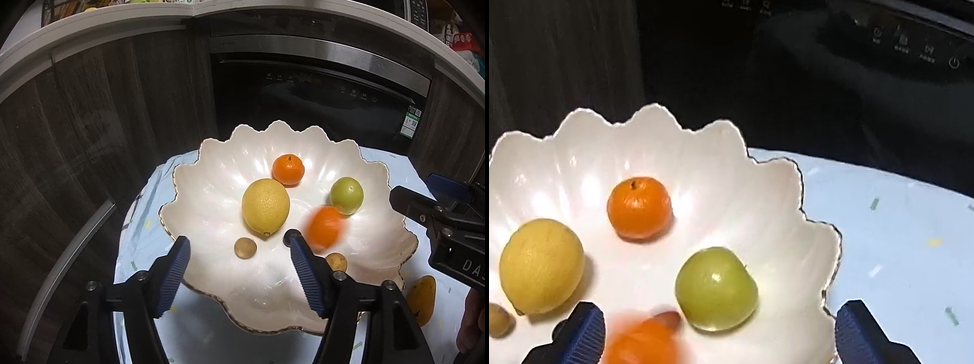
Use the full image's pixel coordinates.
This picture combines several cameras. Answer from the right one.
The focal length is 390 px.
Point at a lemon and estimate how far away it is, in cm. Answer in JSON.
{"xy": [540, 266], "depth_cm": 20.6}
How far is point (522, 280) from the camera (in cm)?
20.2
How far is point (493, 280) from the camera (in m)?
0.244
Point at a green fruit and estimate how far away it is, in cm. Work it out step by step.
Position in the image: (716, 288)
Edge pixels: (691, 256), (738, 326)
Span in the image = √((738 − 691)² + (326 − 256)²) = 84 px
Actual span ≈ 4.8 cm
Distance = focal length × actual span ÷ span in the image = 390 × 4.8 ÷ 84 = 22.3 cm
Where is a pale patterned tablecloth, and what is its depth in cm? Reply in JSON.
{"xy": [934, 260], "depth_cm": 26.6}
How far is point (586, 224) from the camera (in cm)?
28.7
